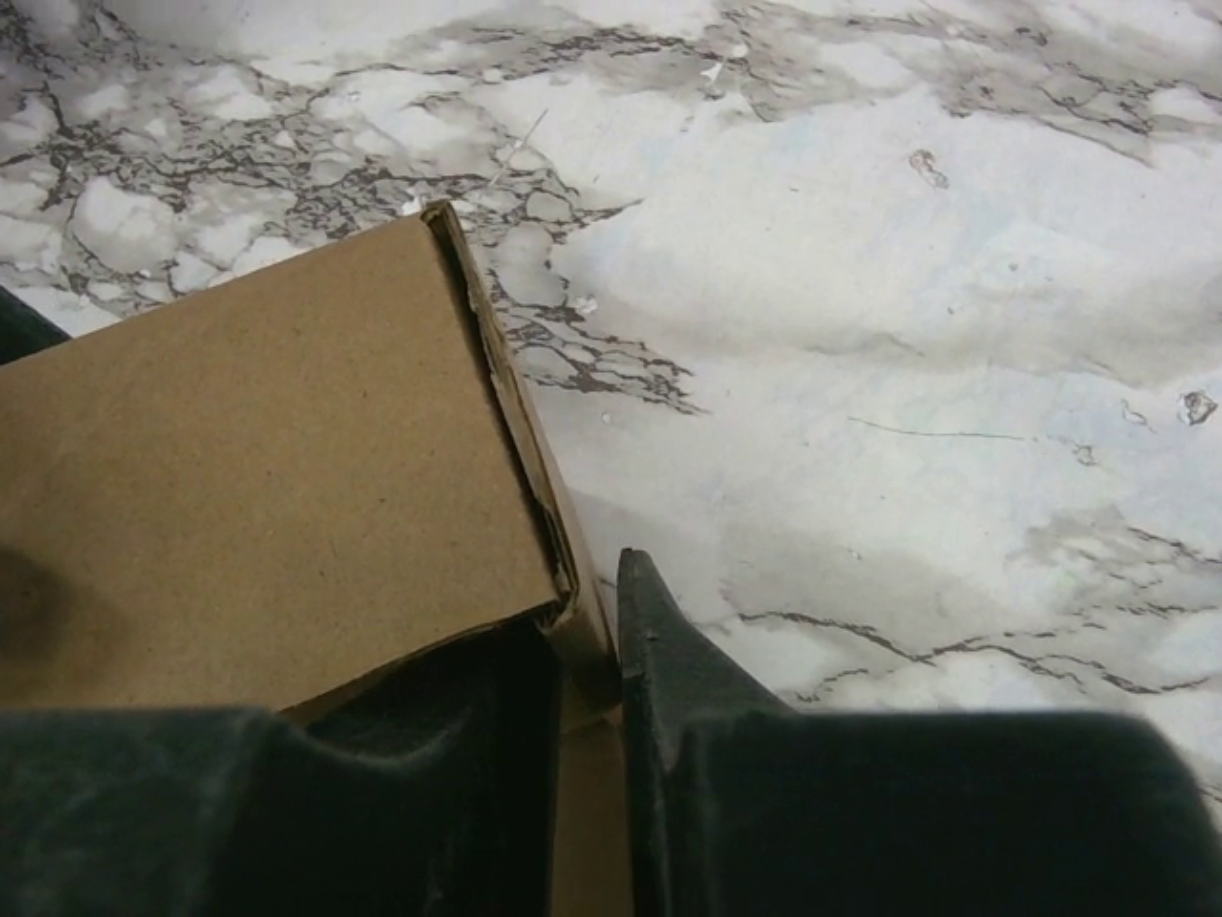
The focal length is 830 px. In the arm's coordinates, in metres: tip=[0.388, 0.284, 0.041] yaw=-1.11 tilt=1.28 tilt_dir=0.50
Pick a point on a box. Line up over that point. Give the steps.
Box: at (224, 495)
Where the gripper would land: (590, 568)
Gap right in the picture ≈ -0.024 m
Gap up in the picture ≈ -0.012 m, ignoring height (the point only appears above the landing spot because of the viewpoint)
Picture right, in the arm's axes = (cos(yaw), sin(yaw)) = (cos(-1.11), sin(-1.11)) = (0.445, -0.896)
Picture up, in the arm's axes = (-sin(yaw), cos(yaw)) = (0.896, 0.445)
Move = gap right * picture right + gap up * picture up = -0.024 * (0.445, -0.896) + (-0.012) * (0.896, 0.445) = (-0.021, 0.016) m
Target = tip + move = (0.388, 0.284) + (-0.021, 0.016) = (0.367, 0.300) m
Length of the move = sqrt((-0.021)^2 + 0.016^2) = 0.026 m
Lined up before the move (within 0.02 m)? 0.026 >= 0.02, so no
